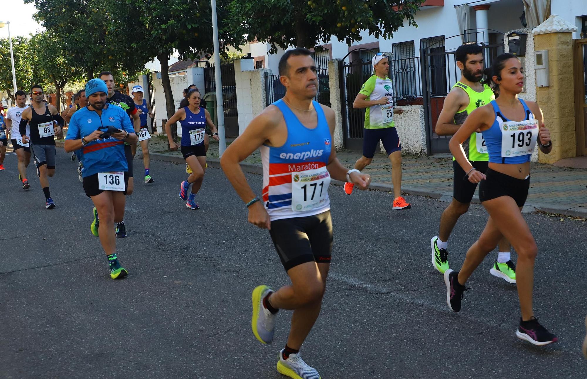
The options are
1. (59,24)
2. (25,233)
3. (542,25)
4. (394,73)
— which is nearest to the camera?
(25,233)

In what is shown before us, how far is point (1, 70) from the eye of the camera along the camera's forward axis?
161ft

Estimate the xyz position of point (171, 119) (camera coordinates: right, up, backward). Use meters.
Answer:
(-1.92, 1.10, -10.59)

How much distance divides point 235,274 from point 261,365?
2.16 metres

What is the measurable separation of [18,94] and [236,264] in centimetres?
813

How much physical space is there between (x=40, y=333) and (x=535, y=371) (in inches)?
133

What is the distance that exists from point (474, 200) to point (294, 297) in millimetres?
6048

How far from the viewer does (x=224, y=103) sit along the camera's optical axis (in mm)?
23859

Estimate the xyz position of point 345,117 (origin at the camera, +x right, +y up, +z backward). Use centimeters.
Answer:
(136, 185, -1747)

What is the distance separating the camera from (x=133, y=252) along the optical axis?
7398 mm

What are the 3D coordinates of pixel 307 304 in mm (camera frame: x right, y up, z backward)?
(76, -631, -3691)

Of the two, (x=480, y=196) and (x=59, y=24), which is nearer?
(x=480, y=196)

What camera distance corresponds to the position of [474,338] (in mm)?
4348

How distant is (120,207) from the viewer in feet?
22.7

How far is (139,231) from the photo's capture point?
8547 millimetres

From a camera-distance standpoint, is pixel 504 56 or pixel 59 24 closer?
pixel 504 56

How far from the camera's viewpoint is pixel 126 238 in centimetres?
812

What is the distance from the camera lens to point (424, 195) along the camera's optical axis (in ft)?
33.2

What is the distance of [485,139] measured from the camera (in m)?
4.59

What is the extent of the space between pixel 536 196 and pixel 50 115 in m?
7.93

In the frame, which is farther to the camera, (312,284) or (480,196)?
(480,196)

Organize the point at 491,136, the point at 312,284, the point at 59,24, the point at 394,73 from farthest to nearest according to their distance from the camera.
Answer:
1. the point at 59,24
2. the point at 394,73
3. the point at 491,136
4. the point at 312,284

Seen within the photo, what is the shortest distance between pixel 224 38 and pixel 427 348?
61.0 ft
